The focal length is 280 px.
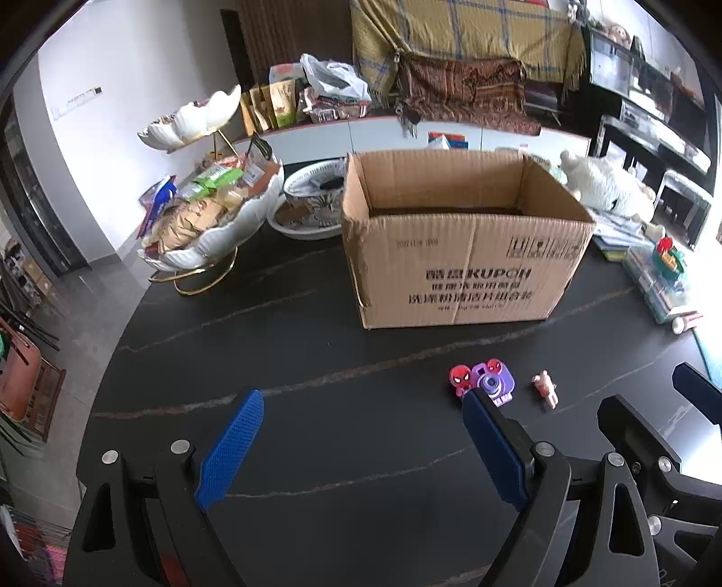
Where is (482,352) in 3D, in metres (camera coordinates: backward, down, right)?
(-0.286, 0.042, 0.133)

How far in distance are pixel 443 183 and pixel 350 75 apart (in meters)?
1.265

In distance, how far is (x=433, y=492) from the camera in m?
0.207

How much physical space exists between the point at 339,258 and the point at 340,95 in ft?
3.962

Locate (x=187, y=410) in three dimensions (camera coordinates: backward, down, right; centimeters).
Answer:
(-28.3, 12.0, -21.6)

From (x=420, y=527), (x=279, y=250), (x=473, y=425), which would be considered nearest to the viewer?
(x=473, y=425)

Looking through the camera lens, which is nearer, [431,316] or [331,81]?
[431,316]

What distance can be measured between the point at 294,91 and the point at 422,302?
1495 mm

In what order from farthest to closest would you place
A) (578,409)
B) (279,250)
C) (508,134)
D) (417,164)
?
(508,134)
(279,250)
(417,164)
(578,409)

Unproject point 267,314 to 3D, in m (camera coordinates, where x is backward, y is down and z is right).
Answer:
(-0.360, 0.001, -0.126)

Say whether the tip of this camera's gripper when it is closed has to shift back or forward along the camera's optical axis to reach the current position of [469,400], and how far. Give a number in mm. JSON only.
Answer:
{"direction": "back", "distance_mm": 24}

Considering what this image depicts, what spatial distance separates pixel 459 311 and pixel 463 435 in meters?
0.129

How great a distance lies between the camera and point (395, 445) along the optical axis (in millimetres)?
240

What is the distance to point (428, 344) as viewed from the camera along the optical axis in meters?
0.302

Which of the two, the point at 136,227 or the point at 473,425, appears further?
the point at 136,227

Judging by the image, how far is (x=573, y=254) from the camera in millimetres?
204

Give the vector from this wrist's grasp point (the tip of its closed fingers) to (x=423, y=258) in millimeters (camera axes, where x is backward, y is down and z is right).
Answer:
(-96, -81, 52)

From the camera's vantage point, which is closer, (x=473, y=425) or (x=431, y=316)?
(x=473, y=425)

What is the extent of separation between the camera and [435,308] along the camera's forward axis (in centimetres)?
28.2

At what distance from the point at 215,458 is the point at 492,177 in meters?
0.366

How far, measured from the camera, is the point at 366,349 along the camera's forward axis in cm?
30.8

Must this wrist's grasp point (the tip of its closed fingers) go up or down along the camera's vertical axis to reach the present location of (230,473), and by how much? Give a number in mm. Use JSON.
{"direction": "down", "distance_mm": 20}

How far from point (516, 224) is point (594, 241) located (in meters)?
0.364

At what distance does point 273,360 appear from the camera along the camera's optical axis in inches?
12.41

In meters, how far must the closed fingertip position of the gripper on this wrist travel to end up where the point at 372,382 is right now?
0.158

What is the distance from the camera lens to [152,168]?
5.312 ft

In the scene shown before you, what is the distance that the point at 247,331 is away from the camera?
1.138 feet
